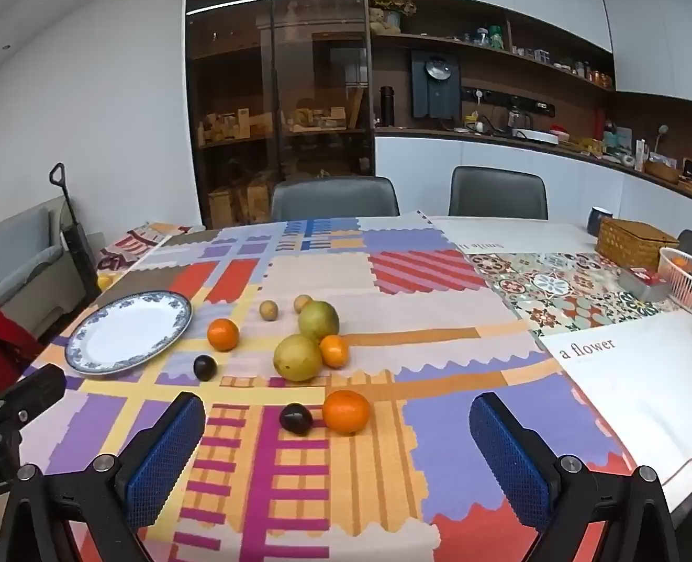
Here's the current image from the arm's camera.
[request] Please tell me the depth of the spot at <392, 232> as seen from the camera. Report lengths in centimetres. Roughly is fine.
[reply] 77 centimetres
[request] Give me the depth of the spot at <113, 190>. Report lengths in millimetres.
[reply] 1609 millimetres
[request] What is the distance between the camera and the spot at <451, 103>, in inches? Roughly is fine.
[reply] 59 inches
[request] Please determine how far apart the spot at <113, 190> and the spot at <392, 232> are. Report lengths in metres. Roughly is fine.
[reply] 1.86 metres
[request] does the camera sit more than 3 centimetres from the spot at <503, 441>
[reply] yes
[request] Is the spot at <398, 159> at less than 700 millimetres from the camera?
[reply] no
